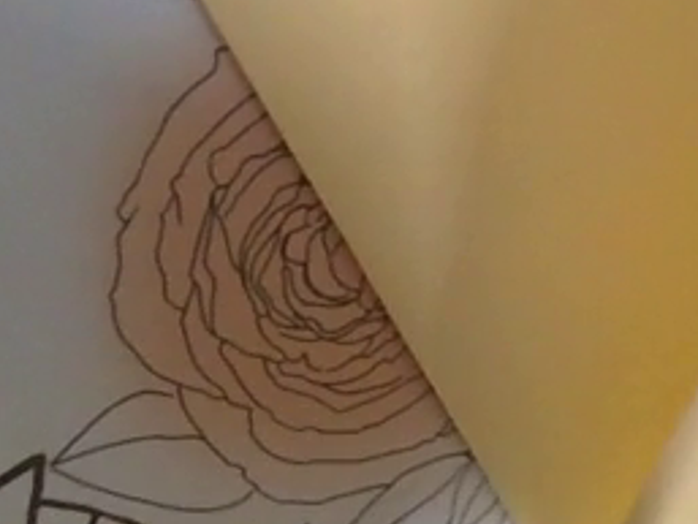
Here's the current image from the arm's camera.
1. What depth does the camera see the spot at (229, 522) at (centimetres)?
9.2 cm.
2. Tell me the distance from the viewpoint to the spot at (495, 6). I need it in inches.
3.5 in.
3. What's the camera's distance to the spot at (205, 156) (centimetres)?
8.4 cm.
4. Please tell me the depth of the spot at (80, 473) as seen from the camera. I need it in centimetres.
8.7 cm.
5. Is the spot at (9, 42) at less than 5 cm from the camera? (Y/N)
N.
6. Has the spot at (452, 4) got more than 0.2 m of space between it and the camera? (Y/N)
N.
